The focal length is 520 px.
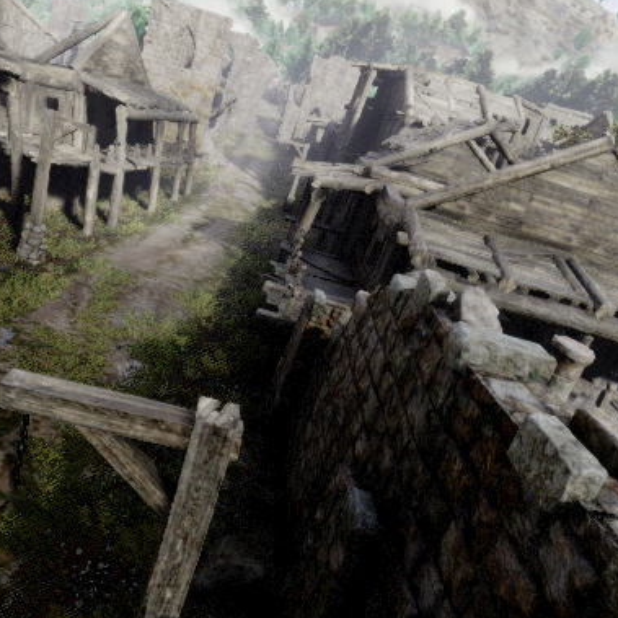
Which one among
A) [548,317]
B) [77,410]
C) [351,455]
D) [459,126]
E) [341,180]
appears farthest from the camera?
[459,126]

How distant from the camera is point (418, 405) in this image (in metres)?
5.26

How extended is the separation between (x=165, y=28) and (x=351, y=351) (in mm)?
38284

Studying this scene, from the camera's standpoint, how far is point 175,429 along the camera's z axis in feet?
10.8

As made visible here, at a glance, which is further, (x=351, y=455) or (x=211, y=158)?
(x=211, y=158)

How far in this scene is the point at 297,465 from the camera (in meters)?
9.34

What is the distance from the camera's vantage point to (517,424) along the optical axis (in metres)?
3.71

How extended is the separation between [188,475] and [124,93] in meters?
22.9

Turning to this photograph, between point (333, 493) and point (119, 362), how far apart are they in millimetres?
7439

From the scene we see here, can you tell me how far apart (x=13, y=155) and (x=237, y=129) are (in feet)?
162

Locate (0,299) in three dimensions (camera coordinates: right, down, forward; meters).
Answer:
(-7.93, -0.25, 12.43)

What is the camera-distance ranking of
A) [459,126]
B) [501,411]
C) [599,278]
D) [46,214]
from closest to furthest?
[501,411] < [599,278] < [46,214] < [459,126]

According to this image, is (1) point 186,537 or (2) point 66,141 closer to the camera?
(1) point 186,537

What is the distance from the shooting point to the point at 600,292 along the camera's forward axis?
541 inches

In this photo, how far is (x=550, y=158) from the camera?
47.6 feet

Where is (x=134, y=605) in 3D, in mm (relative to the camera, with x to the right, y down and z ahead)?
(-2264, 3808, 6567)

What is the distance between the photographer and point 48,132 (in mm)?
14463

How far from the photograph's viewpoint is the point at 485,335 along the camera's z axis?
4668mm

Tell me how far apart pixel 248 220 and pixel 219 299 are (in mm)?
13967

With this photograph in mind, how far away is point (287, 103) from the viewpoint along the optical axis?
62.9m

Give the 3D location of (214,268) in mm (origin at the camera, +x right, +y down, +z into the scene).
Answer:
(-3891, -1669, 20690)

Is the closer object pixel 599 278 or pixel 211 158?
pixel 599 278

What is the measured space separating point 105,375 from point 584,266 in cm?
1284
